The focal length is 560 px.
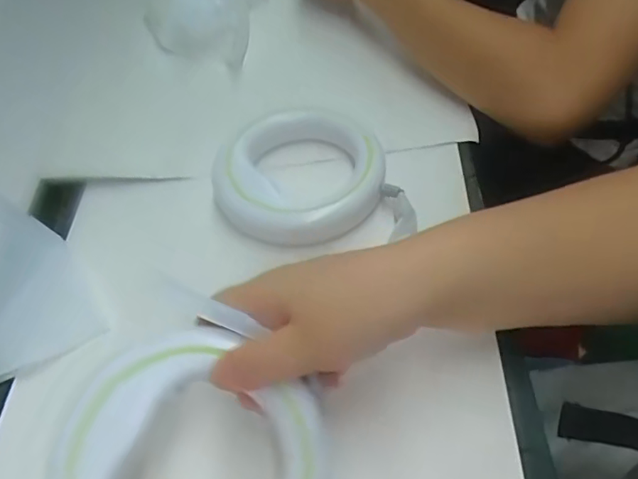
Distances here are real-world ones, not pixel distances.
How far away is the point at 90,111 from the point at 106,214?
21.3cm

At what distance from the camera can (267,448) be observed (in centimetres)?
32.4

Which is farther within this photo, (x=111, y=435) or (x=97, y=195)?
(x=97, y=195)

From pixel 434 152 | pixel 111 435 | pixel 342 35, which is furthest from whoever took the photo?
pixel 342 35

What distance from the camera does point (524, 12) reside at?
79.1cm

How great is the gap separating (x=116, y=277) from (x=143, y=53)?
11.30 inches

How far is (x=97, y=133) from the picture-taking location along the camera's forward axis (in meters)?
0.578

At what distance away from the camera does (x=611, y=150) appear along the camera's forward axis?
675 millimetres

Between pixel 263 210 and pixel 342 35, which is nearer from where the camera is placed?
pixel 263 210

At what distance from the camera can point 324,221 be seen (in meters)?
0.403

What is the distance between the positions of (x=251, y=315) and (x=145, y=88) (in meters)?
0.377

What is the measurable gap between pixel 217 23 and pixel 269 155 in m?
0.198

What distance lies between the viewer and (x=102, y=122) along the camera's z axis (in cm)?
57.9

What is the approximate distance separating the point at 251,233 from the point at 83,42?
0.348 meters

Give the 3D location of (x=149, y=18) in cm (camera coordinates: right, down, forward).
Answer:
(-17.8, -23.1, 58.2)

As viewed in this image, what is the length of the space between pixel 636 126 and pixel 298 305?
0.580 metres

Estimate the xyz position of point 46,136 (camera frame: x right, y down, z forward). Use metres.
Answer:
(-0.286, -0.108, 0.582)

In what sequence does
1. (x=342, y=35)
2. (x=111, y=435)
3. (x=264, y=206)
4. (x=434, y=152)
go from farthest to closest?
(x=342, y=35)
(x=434, y=152)
(x=264, y=206)
(x=111, y=435)

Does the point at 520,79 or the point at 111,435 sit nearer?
the point at 111,435

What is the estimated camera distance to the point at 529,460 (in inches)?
12.22

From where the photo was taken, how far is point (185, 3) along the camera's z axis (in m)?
0.576

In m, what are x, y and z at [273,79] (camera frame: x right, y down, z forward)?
(-0.043, -0.152, 0.525)

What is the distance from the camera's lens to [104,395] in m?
0.263
